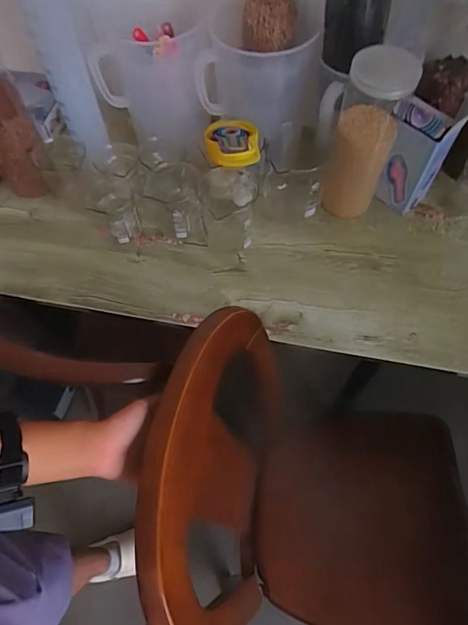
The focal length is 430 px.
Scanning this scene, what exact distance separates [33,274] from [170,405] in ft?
1.517

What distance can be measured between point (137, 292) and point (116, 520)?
29.75 inches

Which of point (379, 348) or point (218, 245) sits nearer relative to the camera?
point (379, 348)

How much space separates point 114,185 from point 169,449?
1.682 ft

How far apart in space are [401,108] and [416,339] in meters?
0.379

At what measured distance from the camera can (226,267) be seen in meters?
0.798

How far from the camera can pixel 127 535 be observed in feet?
3.882

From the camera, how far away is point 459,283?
2.556ft

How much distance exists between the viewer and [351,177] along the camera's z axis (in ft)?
2.531

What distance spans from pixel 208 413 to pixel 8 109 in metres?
0.618

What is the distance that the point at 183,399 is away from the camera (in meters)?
0.514

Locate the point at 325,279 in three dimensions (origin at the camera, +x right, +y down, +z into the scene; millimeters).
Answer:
(165, -60, 787)

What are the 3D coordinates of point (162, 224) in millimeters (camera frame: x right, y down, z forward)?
(-140, -171, 843)

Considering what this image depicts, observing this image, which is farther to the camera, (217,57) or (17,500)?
(217,57)

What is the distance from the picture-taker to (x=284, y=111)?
0.808 metres

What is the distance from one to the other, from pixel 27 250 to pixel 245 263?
0.422 meters

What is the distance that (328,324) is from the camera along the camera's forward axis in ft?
2.441

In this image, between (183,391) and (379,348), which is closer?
(183,391)

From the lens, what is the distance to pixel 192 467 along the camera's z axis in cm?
55.0

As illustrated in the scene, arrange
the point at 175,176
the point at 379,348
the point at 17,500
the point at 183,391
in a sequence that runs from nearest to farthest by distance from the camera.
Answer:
1. the point at 17,500
2. the point at 183,391
3. the point at 379,348
4. the point at 175,176

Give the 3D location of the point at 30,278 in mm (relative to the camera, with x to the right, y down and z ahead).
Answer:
(-377, -63, 797)

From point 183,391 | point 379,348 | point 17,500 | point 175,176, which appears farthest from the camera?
point 175,176

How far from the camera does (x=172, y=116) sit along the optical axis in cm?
85.2
